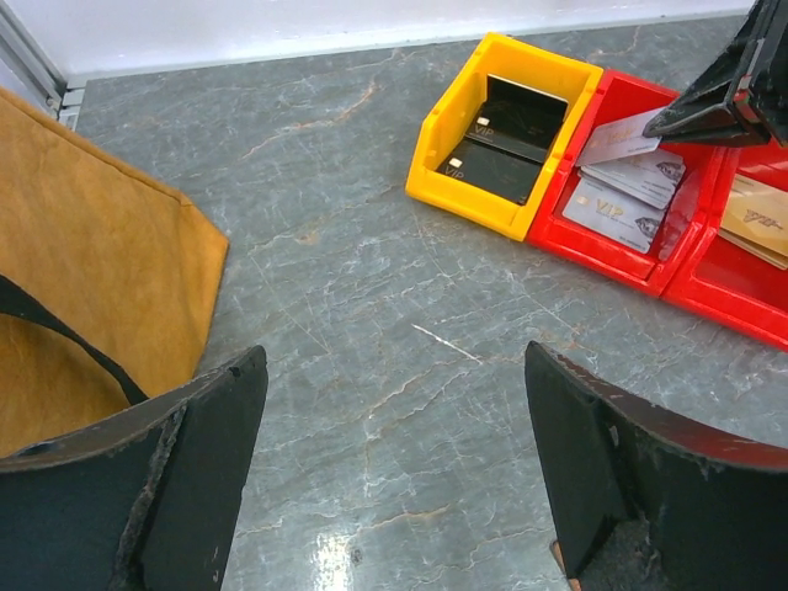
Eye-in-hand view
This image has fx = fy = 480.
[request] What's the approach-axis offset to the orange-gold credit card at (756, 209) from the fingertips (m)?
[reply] Around 0.260 metres
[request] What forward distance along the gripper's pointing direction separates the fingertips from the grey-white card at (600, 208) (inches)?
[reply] Around 11.2 inches
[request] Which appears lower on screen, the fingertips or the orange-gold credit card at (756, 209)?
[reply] The fingertips
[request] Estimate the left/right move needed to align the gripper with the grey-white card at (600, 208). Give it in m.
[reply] 0.196 metres right
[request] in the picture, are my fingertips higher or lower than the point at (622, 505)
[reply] Higher
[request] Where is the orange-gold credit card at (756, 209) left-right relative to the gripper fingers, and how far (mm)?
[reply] 327 millimetres right
